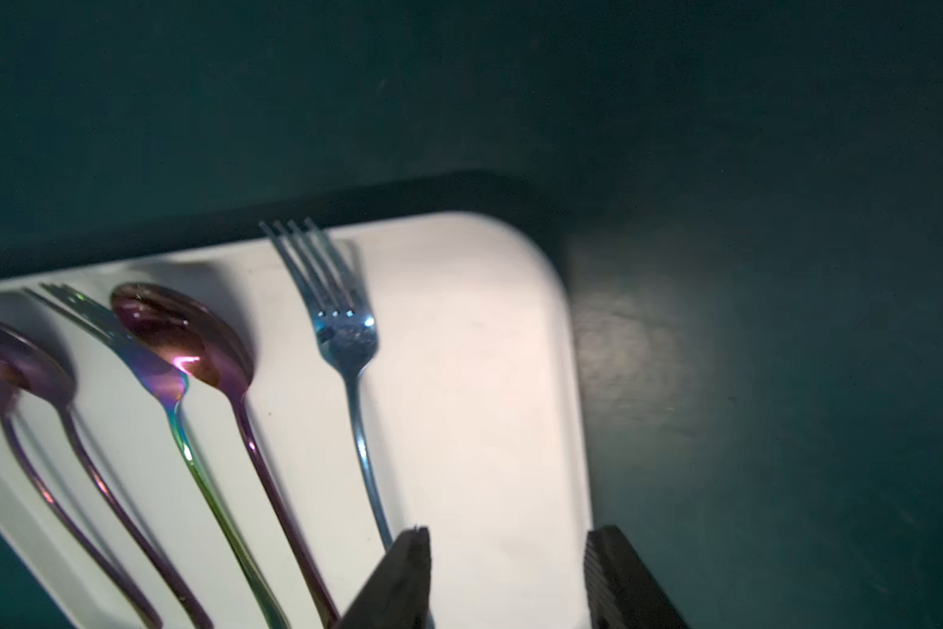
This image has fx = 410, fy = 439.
Q: Taking max over x of the image's centre point and the copper spoon at (166,318), which would be picked, the centre or the object?
A: the centre
Q: To remove the copper spoon at (166,318) from the shot by discarding one half, right or left, which half goes?
A: left
Q: Tapping the iridescent fork at (93,318) on its right edge sends it which way, away from the centre or toward the centre of the image?
A: away from the centre
Q: To nudge the iridescent fork at (93,318) with the gripper, which way should the gripper head, right or left, from the camera's view?
A: left
